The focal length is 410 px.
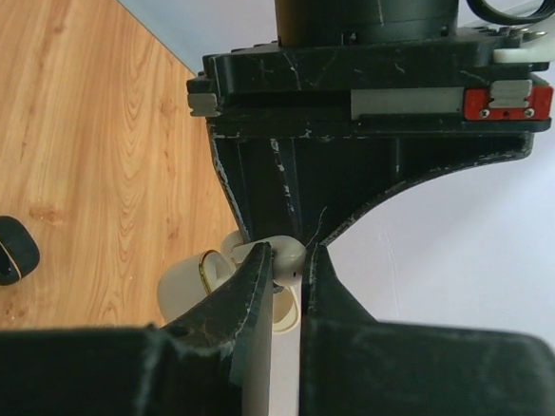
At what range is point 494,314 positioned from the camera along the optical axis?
0.564 meters

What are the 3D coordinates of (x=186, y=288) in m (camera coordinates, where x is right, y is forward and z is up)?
(-0.036, 0.164, -0.032)

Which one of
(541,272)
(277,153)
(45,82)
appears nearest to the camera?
(277,153)

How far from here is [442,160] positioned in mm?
122

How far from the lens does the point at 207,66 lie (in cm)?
11.5

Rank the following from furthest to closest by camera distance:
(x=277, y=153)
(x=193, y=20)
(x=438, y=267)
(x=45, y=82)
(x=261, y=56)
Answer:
(x=193, y=20)
(x=438, y=267)
(x=45, y=82)
(x=277, y=153)
(x=261, y=56)

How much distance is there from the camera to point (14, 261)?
0.336 meters

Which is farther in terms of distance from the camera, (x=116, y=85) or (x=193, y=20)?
(x=193, y=20)

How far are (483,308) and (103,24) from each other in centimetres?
64.2

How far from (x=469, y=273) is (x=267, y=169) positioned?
546 millimetres

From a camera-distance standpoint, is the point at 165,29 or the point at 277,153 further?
the point at 165,29

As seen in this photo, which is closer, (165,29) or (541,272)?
(541,272)

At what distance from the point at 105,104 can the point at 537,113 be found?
0.492 metres

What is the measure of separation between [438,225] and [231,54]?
1.969ft

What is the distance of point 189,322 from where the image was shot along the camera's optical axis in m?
0.080

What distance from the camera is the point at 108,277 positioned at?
0.444 m

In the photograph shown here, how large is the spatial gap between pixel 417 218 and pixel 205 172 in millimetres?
353

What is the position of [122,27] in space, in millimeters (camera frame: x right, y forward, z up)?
(-206, 553, 242)

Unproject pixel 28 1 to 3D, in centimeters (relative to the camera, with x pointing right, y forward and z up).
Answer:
(-25.6, 43.1, 21.3)

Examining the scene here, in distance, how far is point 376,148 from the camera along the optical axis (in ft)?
0.431

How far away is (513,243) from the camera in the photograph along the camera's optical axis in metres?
0.582

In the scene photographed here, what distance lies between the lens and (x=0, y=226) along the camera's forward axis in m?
0.334

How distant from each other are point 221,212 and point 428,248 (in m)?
0.338
